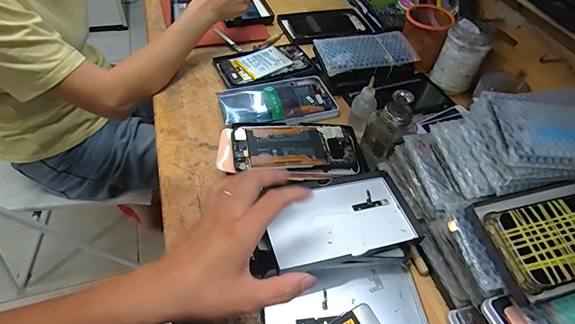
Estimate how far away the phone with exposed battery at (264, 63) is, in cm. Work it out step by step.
Opposite edges: (218, 73), (309, 58)
Real size across the line of sight ≈ 17.3 cm
Size in pixels = √((309 − 218)² + (73 − 58)²) = 92 px
Focal length ≈ 350 px
Depth = focal length × real size ÷ size in pixels = 350 × 17.3 ÷ 92 = 65.8 cm
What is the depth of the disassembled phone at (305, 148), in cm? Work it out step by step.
Opposite edges: (231, 147), (356, 148)
Real size across the line of sight ≈ 17.5 cm
Size in pixels = √((356 − 231)² + (148 − 147)²) = 125 px
Depth = focal length × real size ÷ size in pixels = 350 × 17.5 ÷ 125 = 49.0 cm
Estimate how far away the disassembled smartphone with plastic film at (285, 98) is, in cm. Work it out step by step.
Opposite edges: (221, 112), (334, 98)
Real size across the line of sight ≈ 19.3 cm
Size in pixels = √((334 − 221)² + (112 − 98)²) = 114 px
Depth = focal length × real size ÷ size in pixels = 350 × 19.3 ÷ 114 = 59.3 cm
